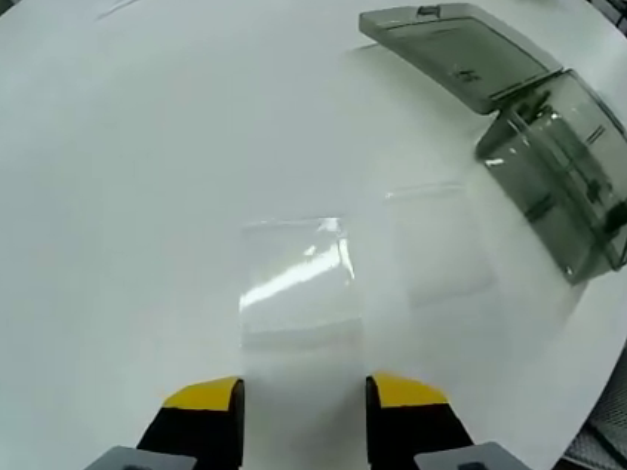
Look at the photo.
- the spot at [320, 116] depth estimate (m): 0.175
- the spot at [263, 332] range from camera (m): 0.127
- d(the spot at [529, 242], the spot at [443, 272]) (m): 0.068
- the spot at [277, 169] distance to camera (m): 0.158
